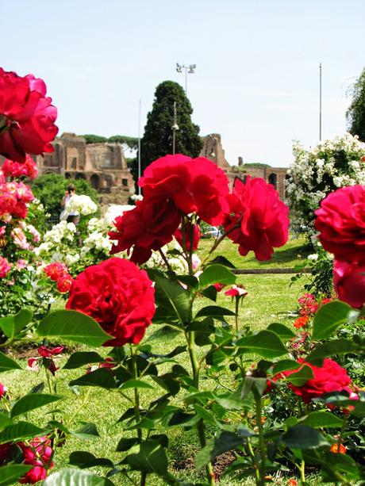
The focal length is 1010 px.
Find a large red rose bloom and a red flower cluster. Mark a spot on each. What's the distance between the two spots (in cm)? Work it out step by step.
Large red rose bloom: pixel (188, 185), depth ~ 124.1 cm
Red flower cluster: pixel (170, 203), depth ~ 124.6 cm
Offset across the image ~ 3.0 cm
Depth offset = 124.6 - 124.1 = 0.5 cm
Straight-line distance = sqrt(offset across the image**2 + depth offset**2) = sqrt(3.0**2 + 0.5**2) = 3.0 cm
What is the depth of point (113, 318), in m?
1.203
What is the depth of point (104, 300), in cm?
120.4
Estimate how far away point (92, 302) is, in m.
1.205
